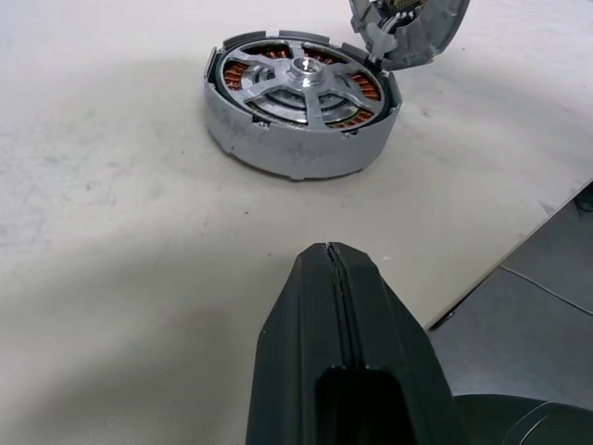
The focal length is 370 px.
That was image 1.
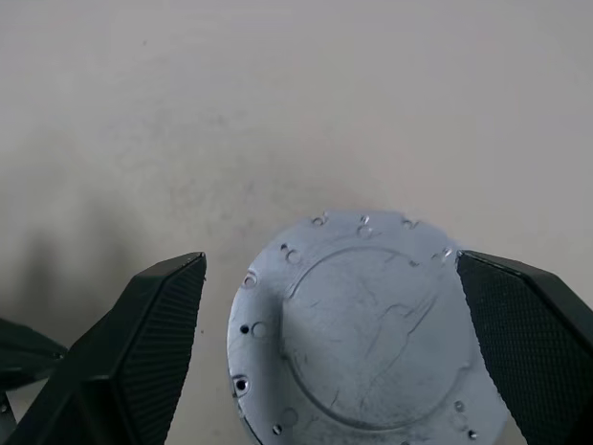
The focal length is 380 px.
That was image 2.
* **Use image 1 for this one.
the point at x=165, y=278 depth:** 111 mm
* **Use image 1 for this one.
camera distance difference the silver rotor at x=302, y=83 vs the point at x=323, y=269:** 81 mm
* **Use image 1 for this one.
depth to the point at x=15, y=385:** 86 mm
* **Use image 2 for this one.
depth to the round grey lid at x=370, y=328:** 110 mm
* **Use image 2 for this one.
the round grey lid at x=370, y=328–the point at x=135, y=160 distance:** 169 mm
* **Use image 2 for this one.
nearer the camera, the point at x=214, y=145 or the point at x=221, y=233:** the point at x=221, y=233
